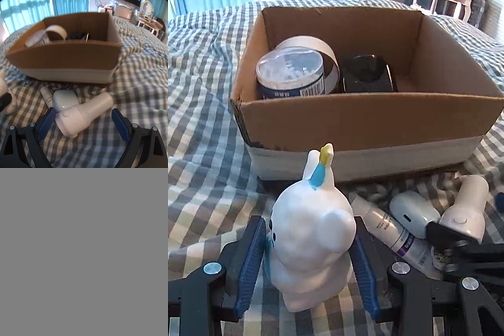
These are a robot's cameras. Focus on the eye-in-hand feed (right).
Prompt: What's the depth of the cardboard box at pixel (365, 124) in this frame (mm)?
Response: about 159mm

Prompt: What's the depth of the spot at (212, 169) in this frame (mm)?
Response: about 193mm

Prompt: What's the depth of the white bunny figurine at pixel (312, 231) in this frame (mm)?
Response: about 88mm

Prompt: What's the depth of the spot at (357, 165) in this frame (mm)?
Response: about 193mm

